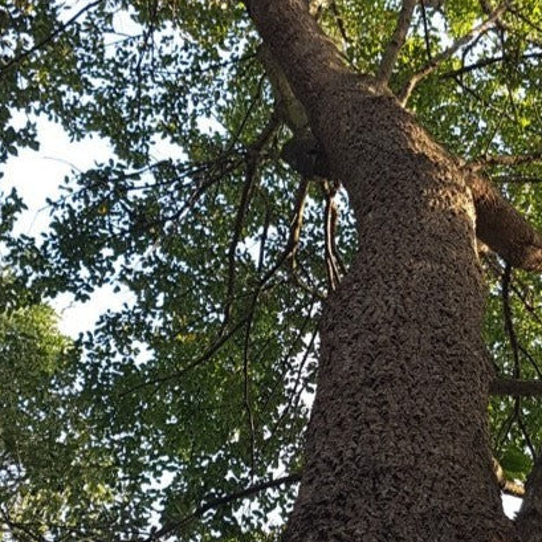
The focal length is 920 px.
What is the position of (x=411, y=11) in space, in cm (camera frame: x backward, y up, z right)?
(-449, 130, 71)

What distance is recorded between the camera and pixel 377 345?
2616 mm

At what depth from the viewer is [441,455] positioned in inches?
89.6

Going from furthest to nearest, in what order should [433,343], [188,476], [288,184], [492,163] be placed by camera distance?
[288,184] → [188,476] → [492,163] → [433,343]

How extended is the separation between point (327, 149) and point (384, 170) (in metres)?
0.52

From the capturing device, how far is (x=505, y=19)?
784 centimetres

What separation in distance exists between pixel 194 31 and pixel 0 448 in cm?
697

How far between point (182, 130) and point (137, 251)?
58.9 inches

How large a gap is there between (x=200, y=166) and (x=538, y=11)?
12.1ft

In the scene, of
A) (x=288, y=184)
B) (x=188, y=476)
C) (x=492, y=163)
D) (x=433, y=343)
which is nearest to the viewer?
(x=433, y=343)

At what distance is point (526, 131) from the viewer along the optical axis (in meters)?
7.76

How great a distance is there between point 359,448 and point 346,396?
8.6 inches

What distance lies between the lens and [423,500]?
7.04 feet

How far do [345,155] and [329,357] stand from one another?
3.85ft

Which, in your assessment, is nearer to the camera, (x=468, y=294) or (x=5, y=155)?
(x=468, y=294)

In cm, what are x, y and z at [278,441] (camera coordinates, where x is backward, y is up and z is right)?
(-659, -121, 7)

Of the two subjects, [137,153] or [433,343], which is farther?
[137,153]

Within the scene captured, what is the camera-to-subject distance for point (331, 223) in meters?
5.33

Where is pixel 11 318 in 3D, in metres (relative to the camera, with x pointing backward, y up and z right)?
(-15.15, -0.74, -4.11)

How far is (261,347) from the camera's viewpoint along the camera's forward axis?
7.26 meters

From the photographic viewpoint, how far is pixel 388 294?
278 cm

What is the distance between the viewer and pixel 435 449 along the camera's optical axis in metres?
2.28

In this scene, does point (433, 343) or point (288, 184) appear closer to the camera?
point (433, 343)
